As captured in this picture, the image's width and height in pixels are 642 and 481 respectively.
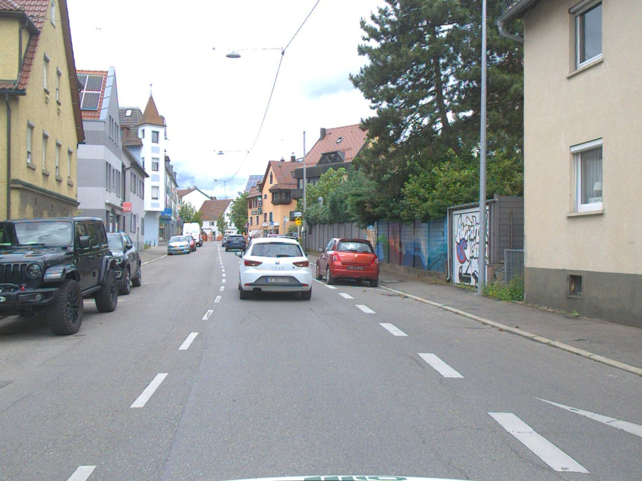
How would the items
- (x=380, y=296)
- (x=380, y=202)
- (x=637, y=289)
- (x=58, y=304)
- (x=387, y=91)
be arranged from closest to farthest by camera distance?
(x=58, y=304) < (x=637, y=289) < (x=380, y=296) < (x=387, y=91) < (x=380, y=202)

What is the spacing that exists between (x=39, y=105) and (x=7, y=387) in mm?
20097

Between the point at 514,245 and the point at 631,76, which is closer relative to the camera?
the point at 631,76

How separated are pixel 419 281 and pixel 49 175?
15.1m

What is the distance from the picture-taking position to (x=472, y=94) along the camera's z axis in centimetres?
2282

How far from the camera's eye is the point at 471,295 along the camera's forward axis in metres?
17.4

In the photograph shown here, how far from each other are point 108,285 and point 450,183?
39.5 ft

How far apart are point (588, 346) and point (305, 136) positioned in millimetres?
43982

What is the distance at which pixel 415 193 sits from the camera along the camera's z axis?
22.2m

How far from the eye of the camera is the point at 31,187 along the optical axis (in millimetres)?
23147

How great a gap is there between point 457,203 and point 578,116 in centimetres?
766

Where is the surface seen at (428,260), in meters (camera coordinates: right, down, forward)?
(3.86, 0.68, 23.26)

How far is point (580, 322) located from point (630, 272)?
1274mm

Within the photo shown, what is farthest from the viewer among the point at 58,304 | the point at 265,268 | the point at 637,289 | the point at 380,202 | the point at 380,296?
the point at 380,202

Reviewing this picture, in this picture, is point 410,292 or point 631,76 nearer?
point 631,76

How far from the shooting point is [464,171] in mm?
21100

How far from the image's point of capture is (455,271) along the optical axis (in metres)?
20.8

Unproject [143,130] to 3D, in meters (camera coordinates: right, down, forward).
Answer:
(-20.06, -11.92, 73.33)

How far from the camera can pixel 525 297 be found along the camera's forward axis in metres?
16.2

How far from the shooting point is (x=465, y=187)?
2093cm

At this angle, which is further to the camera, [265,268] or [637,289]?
[265,268]

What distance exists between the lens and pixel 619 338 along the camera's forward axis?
10426mm

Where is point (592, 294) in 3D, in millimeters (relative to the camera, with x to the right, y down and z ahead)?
(5541, 1059, 13213)
